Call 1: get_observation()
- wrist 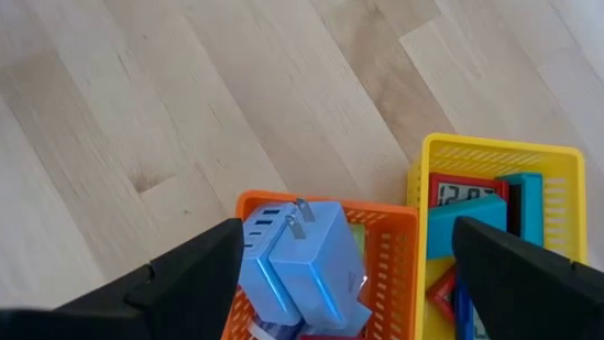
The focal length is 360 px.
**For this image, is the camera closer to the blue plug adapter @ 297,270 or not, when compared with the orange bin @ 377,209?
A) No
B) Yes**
B)

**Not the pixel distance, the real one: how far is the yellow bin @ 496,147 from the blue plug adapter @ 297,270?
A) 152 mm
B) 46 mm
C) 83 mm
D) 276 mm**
A)

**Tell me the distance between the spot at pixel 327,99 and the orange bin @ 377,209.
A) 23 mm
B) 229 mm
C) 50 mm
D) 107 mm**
D)

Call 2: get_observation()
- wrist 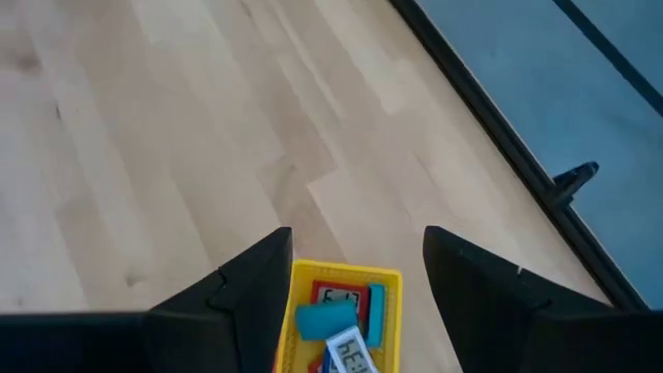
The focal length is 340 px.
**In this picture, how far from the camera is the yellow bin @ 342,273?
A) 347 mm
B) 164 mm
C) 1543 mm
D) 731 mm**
A)

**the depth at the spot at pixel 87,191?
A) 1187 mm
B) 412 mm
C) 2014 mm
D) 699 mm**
B)

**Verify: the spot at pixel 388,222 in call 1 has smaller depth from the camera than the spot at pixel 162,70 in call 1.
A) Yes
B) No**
A)

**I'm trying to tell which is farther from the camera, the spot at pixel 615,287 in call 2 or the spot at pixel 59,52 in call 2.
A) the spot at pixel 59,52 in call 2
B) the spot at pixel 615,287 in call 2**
A)

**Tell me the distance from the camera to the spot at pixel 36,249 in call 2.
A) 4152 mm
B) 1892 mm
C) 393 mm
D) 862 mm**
C)

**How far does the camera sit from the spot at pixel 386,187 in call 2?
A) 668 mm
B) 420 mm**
B)

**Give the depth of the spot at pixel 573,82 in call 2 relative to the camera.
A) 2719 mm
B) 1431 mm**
B)

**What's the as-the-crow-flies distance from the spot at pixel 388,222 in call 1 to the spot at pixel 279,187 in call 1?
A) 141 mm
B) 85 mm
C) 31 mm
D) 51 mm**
B)

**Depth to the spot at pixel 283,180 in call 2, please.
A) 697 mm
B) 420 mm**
B)

